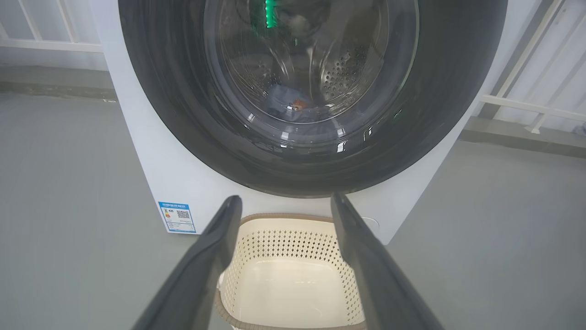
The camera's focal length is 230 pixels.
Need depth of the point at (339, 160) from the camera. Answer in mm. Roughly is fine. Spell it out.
three hundred seventy-eight millimetres
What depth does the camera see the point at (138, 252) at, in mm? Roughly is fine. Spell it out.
five hundred four millimetres
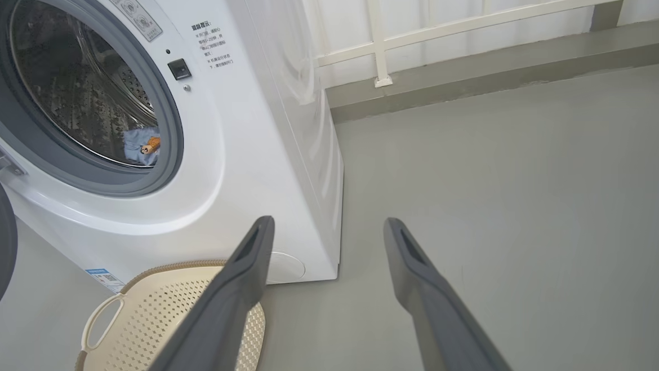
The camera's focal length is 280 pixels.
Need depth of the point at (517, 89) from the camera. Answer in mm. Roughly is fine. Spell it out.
nine hundred sixty-nine millimetres
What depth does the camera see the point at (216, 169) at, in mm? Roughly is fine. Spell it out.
three hundred ninety-five millimetres
